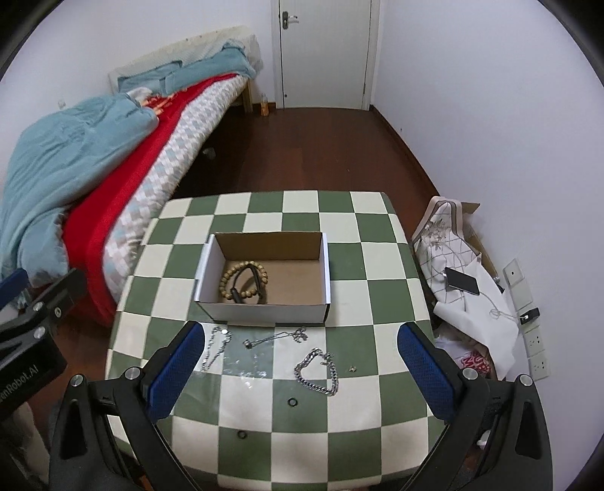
How far are the phone at pixel (463, 281) and point (214, 280) from each other (m)?
0.746 metres
please estimate depth for the cardboard box at pixel (299, 282)
Measure in m.
0.387 metres
closest to cam between the bed at pixel (113, 151) and the table at pixel (378, 264)?
the table
How far is point (490, 228) from me, looking through this camera (m)?
0.709 metres
If I'm looking through this camera, how far away is the phone at pixel (463, 281) (m)?
0.645 metres
Can you tell how far point (236, 154) is from the camera (m)?
1.452 metres
Of point (419, 78) and point (216, 146), which sits deeper in the scene?
point (216, 146)
Estimate the distance from the camera to point (198, 344). Measure in m.
0.097 metres
